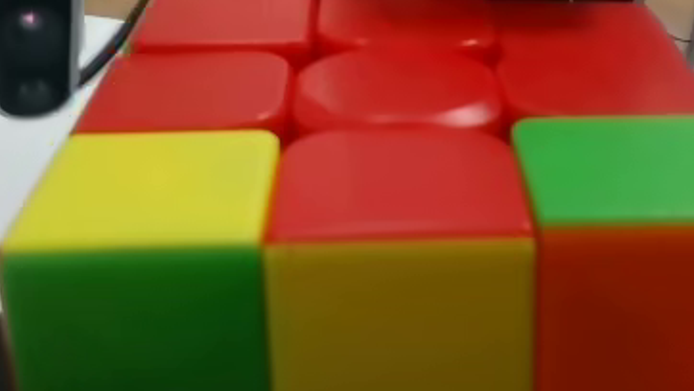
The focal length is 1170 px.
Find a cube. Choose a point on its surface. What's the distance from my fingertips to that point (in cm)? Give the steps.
Where the fingertips would meet: pixel (402, 328), depth ≈ 12.0 cm
Cube: pixel (127, 255), depth ≈ 7.7 cm
Forward = object depth − fingertip depth = 7.7 − 12.0 = -4.3 cm
Right of the fingertips ≈ -1.9 cm
Down from the fingertips ≈ -1.5 cm
Distance = √(forward² + right² + down²) = √((-4.3)² + (-1.9)² + (-1.5)²) = 4.9 cm
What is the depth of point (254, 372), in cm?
8.0
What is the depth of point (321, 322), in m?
0.078
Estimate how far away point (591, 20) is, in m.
0.116
